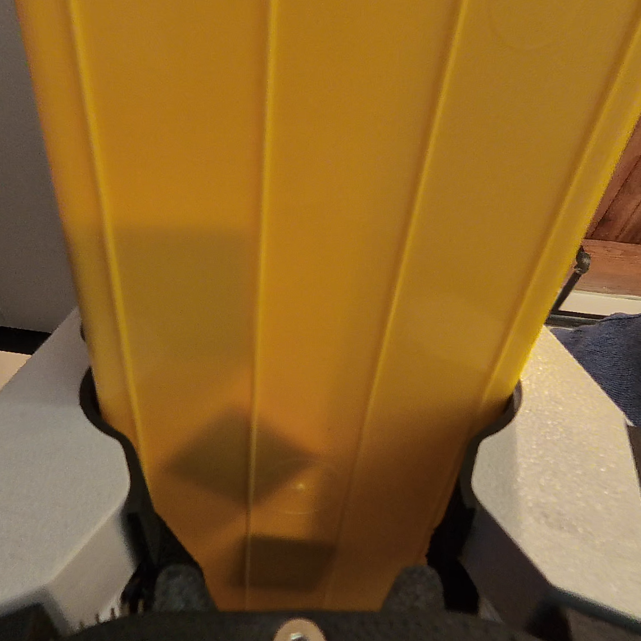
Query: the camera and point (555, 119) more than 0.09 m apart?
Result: no
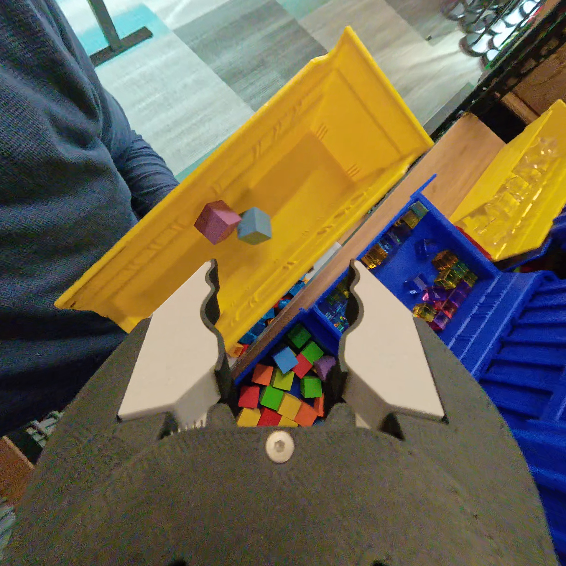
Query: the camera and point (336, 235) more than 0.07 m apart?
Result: yes
